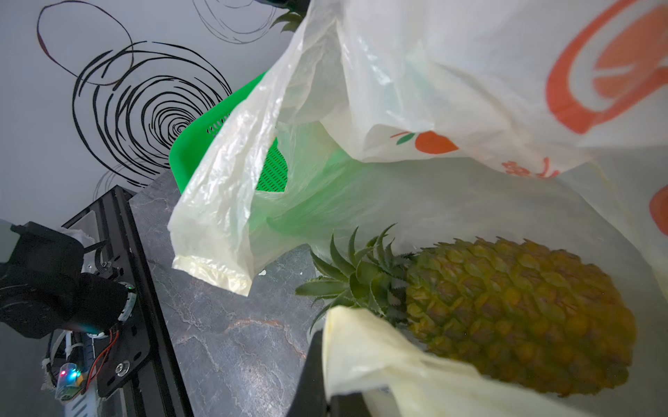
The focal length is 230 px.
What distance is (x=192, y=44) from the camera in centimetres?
49.8

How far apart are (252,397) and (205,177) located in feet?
0.773

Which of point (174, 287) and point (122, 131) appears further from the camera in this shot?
point (122, 131)

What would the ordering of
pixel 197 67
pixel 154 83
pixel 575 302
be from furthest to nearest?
pixel 197 67, pixel 154 83, pixel 575 302

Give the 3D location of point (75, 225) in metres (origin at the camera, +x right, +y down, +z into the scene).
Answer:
(-0.531, 0.034, 0.490)

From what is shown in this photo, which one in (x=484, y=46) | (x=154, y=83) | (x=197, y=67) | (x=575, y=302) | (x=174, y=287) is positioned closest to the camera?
(x=484, y=46)

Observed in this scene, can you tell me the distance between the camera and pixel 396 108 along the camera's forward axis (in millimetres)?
92

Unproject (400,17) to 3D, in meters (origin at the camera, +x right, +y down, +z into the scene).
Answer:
(0.024, -0.059, 0.077)

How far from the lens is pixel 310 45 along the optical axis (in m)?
0.099

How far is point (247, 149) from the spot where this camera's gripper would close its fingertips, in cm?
8.7

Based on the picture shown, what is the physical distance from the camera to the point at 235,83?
587 mm

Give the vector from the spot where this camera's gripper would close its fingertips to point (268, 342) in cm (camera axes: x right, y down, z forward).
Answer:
(-6.8, 9.4, 17.1)

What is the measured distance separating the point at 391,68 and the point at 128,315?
0.424 m

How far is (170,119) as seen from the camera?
53.4 cm

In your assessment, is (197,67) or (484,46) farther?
(197,67)

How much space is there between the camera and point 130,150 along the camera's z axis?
0.516 m

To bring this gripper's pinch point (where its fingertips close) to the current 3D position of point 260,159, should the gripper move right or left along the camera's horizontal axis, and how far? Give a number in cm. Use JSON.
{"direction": "left", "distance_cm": 3.2}

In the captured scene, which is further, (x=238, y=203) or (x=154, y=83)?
(x=154, y=83)

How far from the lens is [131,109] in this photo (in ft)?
1.586

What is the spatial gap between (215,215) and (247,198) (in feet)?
0.065

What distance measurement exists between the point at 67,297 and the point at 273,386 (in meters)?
0.247

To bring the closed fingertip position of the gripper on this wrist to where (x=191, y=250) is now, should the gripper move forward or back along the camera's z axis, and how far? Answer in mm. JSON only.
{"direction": "forward", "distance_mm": 32}

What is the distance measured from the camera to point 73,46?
0.396 metres

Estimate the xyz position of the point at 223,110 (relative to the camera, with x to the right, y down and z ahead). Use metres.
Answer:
(-0.175, -0.152, 0.393)

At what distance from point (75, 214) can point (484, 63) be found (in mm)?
741

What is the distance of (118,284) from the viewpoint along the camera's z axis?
329mm

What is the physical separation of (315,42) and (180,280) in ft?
1.209
